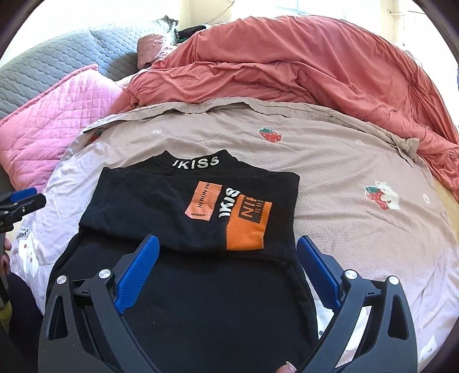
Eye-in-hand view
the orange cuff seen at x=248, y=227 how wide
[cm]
5.3 centimeters
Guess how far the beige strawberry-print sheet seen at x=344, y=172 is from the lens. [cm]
31.6 centimeters
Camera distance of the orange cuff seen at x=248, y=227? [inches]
9.2 inches
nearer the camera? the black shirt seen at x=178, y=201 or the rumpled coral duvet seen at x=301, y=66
the black shirt
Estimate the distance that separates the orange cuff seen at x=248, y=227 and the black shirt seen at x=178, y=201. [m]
0.114 meters
